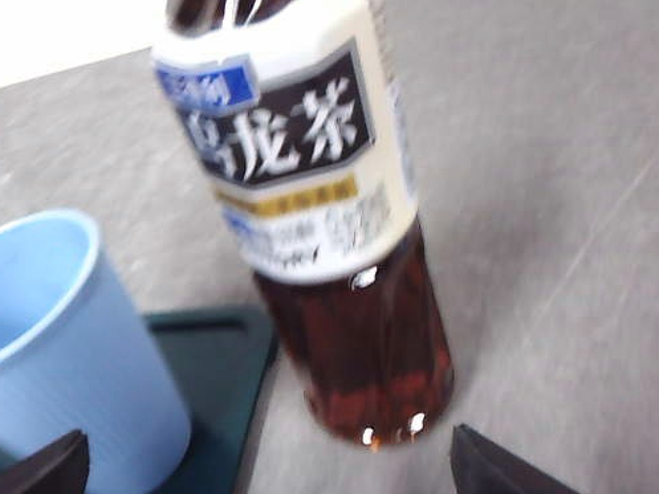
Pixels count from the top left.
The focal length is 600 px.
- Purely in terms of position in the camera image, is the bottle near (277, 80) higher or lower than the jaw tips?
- In the camera image, the bottle near (277, 80) appears higher than the jaw tips.
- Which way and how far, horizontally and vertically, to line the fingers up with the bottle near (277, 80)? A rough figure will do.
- Correction is 0 cm to the right and 7 cm up.
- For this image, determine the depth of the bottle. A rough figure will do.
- Estimated at 15 cm.
